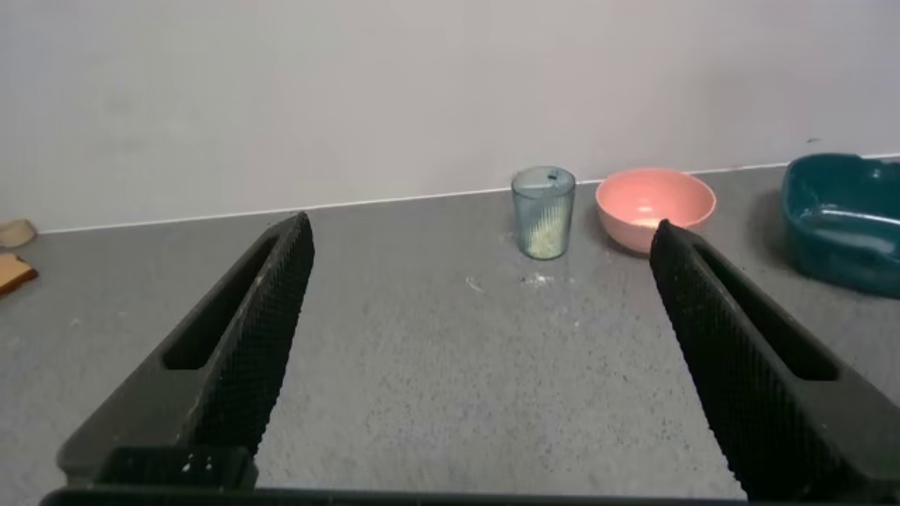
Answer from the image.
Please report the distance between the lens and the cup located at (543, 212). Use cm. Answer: It's roughly 59.4 centimeters from the lens.
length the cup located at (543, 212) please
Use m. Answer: Approximately 0.131 meters.
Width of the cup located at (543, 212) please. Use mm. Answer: I'd put it at 74 millimeters.
